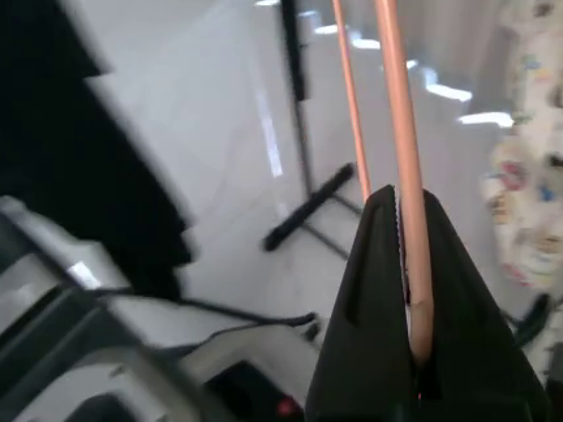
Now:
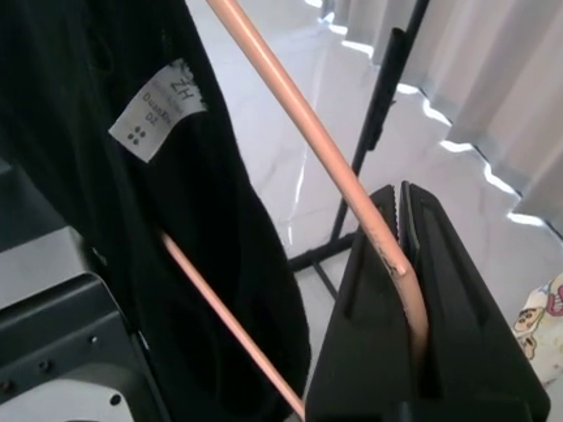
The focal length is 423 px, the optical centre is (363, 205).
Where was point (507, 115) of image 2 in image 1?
[431, 19]
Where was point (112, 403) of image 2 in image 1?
[118, 373]
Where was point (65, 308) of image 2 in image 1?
[52, 317]
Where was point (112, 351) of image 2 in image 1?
[105, 337]
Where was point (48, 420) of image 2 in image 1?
[71, 402]
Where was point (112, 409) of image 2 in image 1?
[119, 377]
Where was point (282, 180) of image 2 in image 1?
[243, 158]
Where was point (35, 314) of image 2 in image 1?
[29, 330]
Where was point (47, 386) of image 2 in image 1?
[61, 379]
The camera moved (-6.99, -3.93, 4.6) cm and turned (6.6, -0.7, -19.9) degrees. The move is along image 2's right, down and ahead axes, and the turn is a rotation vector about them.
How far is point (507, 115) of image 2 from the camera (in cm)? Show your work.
In image 1: (431, 19)
Lens distortion: small
With the camera's turn undone = (431, 19) rotated by (-6.6, 0.7, 19.9) degrees = (483, 107)
Disparity in x = 483 - 507 = -24 px
Pixels from centre = 483 - 363 = 120 px
Depth = (focal length * move right - pixels from centre * move ahead) / disparity = (423 * (-6.99) - 120 * 4.6) / (-24) = (-2956.77 - 552) / (-24) = -3508.77 / (-24) = 146.2 cm
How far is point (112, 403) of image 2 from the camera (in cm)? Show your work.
In image 1: (118, 373)
Lens distortion: small
With the camera's turn undone = (118, 373) rotated by (-6.6, 0.7, 19.9) degrees = (62, 331)
Disparity in y = 331 - 403 = -72 px
Pixels from centre = 331 - 205 = 126 px
Depth = (focal length * move down - pixels from centre * move ahead) / disparity = (423 * (-3.93) - 126 * 4.6) / (-72) = (-1662.39 - 579.6) / (-72) = -2241.99 / (-72) = 31.1 cm
